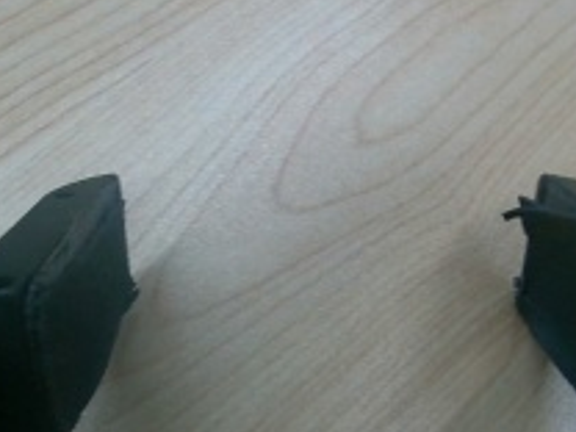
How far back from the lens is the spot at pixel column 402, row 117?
12.2 centimetres, roughly.
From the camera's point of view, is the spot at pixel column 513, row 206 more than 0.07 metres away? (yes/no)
yes
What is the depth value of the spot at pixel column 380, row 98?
Estimated at 12.4 centimetres.
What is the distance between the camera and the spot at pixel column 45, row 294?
Its depth is about 6.5 centimetres.
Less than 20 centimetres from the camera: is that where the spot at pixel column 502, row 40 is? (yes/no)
yes
